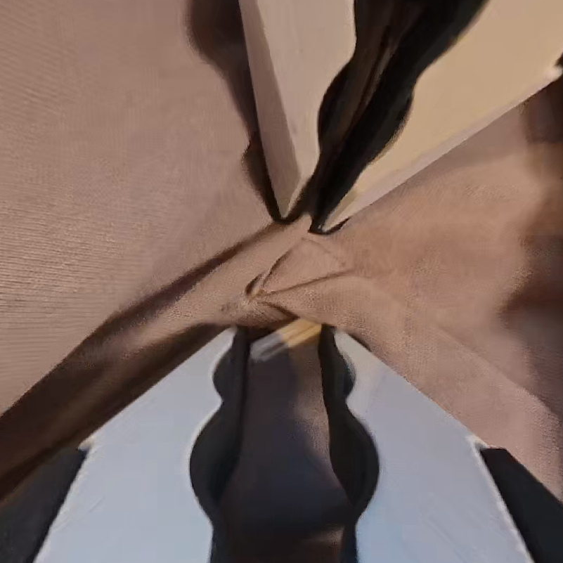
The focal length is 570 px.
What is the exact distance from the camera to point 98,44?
0.357ft

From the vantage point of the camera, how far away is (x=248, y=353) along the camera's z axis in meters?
0.144

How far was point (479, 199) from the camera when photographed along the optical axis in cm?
15.4

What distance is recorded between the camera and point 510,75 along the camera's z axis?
0.367 feet

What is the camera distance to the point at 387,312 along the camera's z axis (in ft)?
0.493
